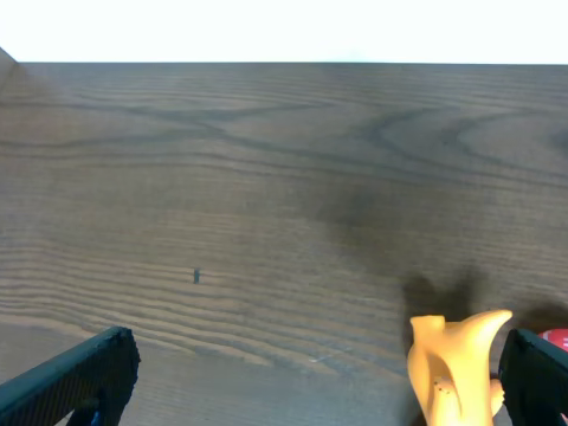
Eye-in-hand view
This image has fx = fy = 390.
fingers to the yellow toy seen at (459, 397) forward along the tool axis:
10.5 centimetres
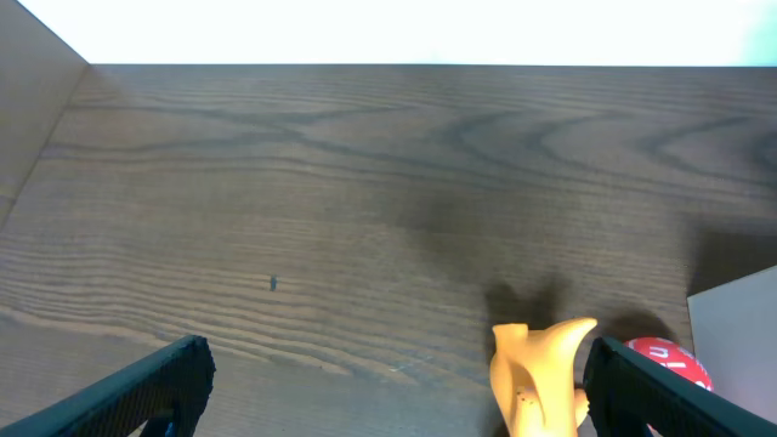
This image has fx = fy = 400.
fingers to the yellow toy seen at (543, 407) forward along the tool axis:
10.5 centimetres
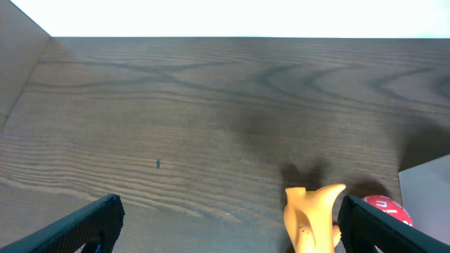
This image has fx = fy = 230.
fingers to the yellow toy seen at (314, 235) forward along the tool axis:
10.6 centimetres
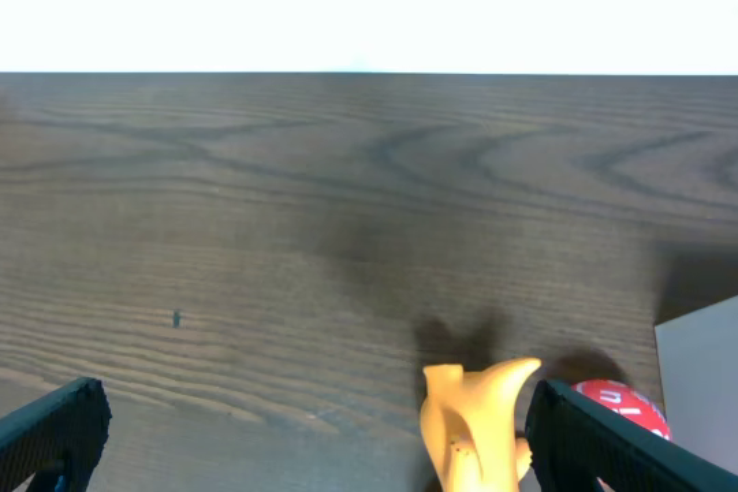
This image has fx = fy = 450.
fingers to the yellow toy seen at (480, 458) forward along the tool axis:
10.6 centimetres
